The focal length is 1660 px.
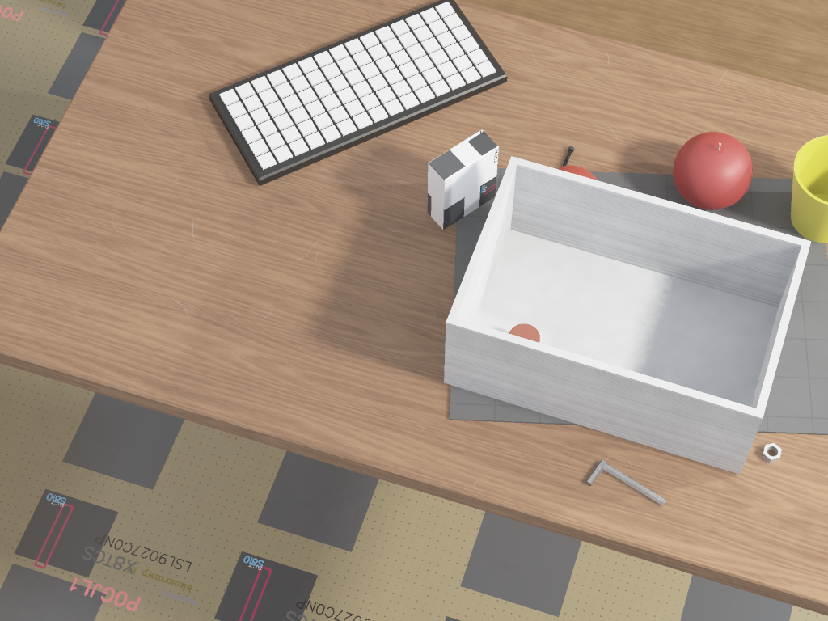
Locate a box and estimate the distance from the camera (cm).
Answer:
(462, 179), 167.9 cm

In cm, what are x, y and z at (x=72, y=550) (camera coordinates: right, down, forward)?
(-47.3, 33.2, 230.1)

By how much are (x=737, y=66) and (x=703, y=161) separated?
0.490 m

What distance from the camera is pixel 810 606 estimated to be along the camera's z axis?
1547 millimetres

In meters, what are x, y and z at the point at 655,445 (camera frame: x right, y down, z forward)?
(0.233, 0.130, 1.603)

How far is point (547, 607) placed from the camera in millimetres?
2259

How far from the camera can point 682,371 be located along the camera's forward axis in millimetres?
1648

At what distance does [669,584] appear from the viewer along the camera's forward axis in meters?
2.276

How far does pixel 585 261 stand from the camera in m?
1.713

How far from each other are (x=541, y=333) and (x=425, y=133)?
0.909 ft

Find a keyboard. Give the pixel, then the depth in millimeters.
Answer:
(356, 90), 1811 millimeters

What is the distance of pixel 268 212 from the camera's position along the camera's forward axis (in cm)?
175.0

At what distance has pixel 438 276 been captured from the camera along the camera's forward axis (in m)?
1.710

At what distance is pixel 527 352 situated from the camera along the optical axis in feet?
5.039

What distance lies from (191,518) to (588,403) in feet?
2.978

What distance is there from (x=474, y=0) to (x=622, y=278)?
0.636 m

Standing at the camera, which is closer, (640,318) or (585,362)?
(585,362)

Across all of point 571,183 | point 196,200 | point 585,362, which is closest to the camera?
point 585,362

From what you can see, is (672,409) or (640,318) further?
(640,318)
